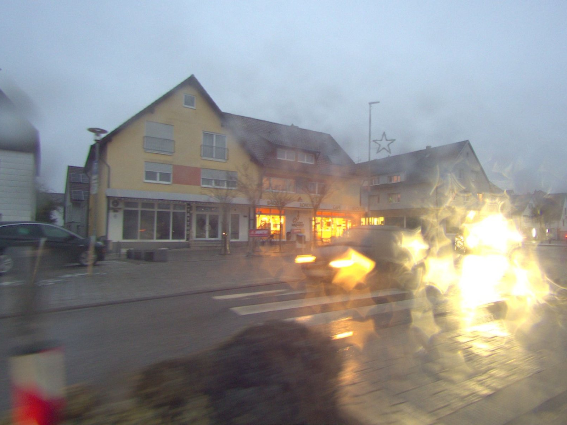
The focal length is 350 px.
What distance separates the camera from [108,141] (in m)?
24.3

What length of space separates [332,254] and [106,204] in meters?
20.9

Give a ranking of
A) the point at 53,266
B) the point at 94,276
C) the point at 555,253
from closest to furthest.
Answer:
the point at 94,276 < the point at 53,266 < the point at 555,253

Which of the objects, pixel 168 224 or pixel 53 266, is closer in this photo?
pixel 53 266

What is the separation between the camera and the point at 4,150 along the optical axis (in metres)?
22.5

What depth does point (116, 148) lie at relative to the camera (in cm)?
2450

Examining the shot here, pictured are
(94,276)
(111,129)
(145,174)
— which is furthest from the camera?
(145,174)

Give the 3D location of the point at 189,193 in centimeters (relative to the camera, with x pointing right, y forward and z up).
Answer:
(-681, 2567, 132)

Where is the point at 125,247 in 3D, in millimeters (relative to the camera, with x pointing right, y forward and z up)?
(-8981, 20357, -1935)

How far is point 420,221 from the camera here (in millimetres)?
42653

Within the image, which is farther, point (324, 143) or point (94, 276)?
point (324, 143)

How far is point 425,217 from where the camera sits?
44.0 metres

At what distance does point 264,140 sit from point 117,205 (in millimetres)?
14068

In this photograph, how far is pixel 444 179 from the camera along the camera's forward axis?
139ft

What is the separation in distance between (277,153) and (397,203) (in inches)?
907

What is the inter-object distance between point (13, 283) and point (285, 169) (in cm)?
2493

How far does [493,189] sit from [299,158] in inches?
1336

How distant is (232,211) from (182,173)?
485 centimetres

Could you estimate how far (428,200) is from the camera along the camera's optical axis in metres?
43.6

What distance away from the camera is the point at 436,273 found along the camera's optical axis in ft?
30.9

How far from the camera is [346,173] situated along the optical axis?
113 feet

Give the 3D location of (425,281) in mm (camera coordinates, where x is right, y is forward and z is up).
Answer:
(3506, 8450, -1631)

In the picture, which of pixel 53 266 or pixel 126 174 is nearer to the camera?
pixel 53 266
